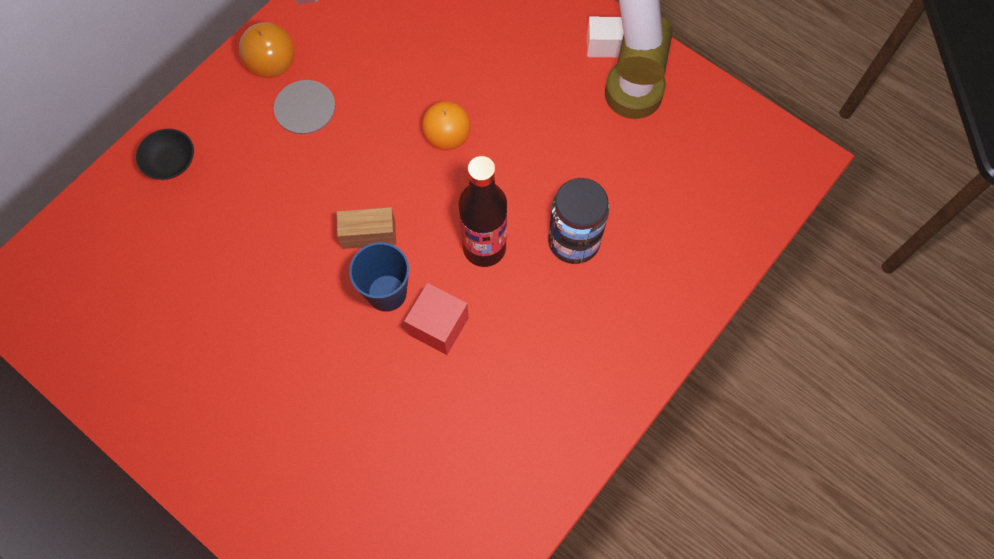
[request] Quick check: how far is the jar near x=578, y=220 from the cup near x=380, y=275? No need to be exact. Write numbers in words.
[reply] twenty-eight centimetres
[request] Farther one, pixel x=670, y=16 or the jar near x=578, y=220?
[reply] pixel x=670, y=16
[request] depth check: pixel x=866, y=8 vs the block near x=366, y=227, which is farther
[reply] pixel x=866, y=8
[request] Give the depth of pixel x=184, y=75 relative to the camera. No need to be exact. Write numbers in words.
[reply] one hundred eighty centimetres
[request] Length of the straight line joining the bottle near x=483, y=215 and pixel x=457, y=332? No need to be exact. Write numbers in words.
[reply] eighteen centimetres
